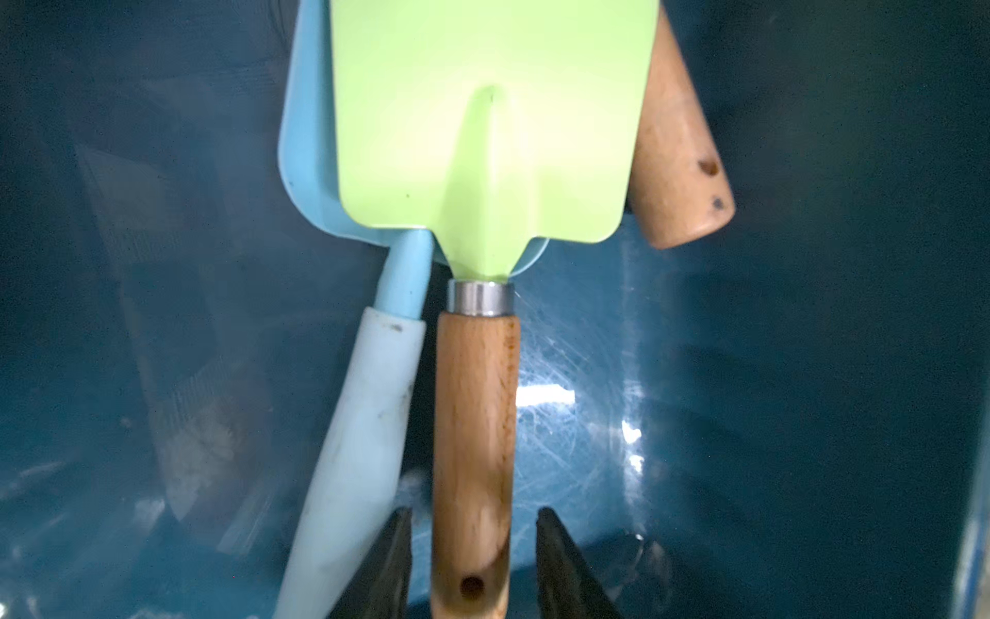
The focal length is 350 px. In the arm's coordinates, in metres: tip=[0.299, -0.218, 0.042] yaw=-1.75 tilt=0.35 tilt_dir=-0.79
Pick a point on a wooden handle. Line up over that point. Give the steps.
Wooden handle: at (476, 342)
Spot straight below the gripper: (479, 495)
Error right in the image ≈ -0.001 m
Error up in the image ≈ 0.041 m
Image right, in the arm's axes = (cos(yaw), sin(yaw)) = (cos(-1.75), sin(-1.75)) = (-0.178, -0.984)
Image up, in the arm's axes = (-sin(yaw), cos(yaw)) = (0.984, -0.178)
Move = error right × image right + error up × image up = -0.001 × (-0.178, -0.984) + 0.041 × (0.984, -0.178) = (0.041, -0.006) m
Target = tip + move = (0.299, -0.218) + (0.041, -0.006) = (0.340, -0.224) m
Length of the move = √(0.041² + (-0.006)²) = 0.041 m
Lined up before moving (within 0.02 m)? 0.041 ≥ 0.02, so no
